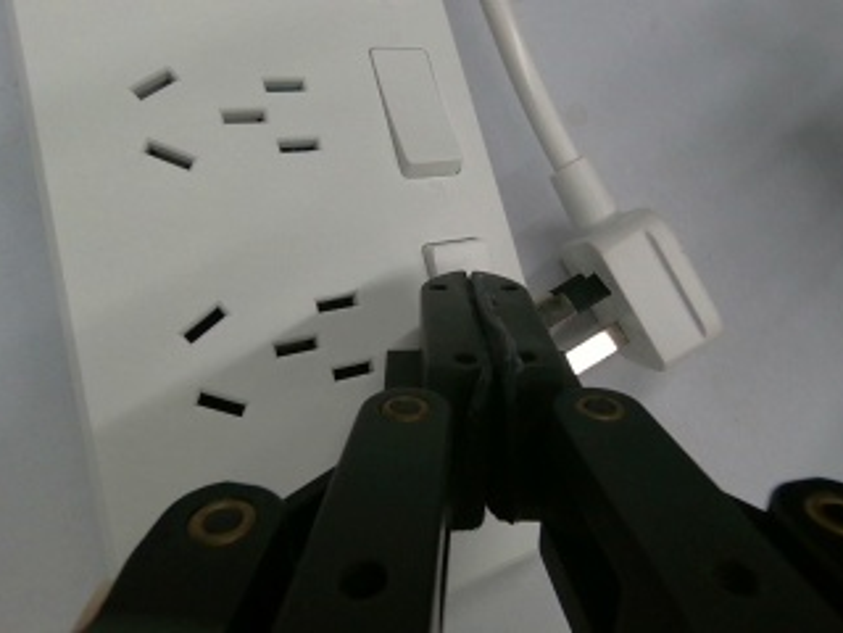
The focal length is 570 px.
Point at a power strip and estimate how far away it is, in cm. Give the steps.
Pixel: (259, 143)
Edges: (63, 285), (498, 203)
Size in the image = √((498 - 63)² + (285 - 203)²) = 443 px
True size ≈ 8.2 cm
Depth = focal length × true size / size in the image = 570 × 8.2 / 443 = 10.6 cm
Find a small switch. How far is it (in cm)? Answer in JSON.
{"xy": [428, 149], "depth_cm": 11.6}
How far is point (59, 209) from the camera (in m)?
0.09
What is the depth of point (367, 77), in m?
0.12
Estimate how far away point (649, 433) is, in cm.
6.6
